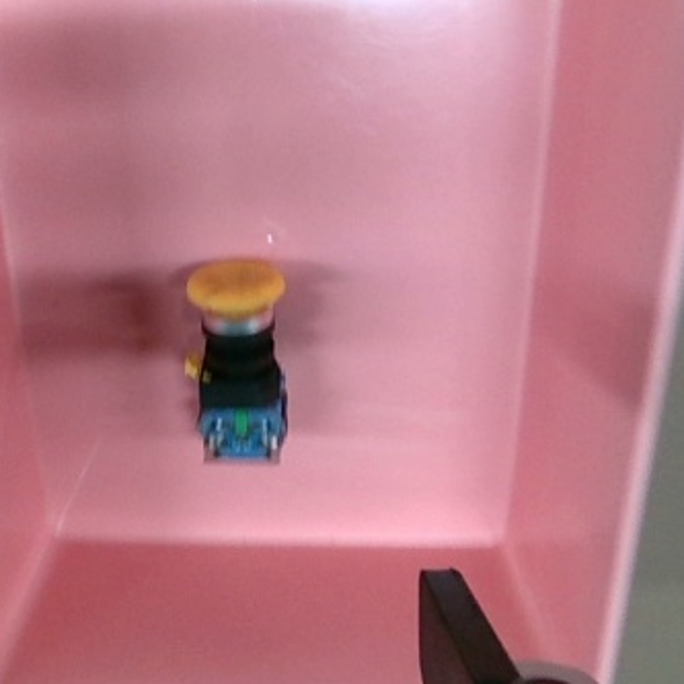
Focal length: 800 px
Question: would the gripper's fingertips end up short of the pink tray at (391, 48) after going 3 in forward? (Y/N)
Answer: Y.

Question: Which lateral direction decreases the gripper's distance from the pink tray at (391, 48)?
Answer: Right.

